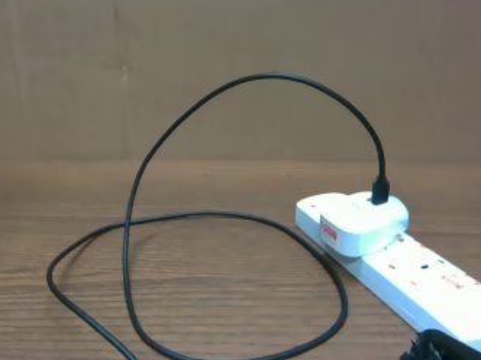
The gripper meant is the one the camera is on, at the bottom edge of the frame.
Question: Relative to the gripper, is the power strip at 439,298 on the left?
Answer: nope

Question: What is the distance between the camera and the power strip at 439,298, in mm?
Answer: 332

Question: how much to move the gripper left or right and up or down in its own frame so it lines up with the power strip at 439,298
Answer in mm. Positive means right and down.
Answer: (179, 143)

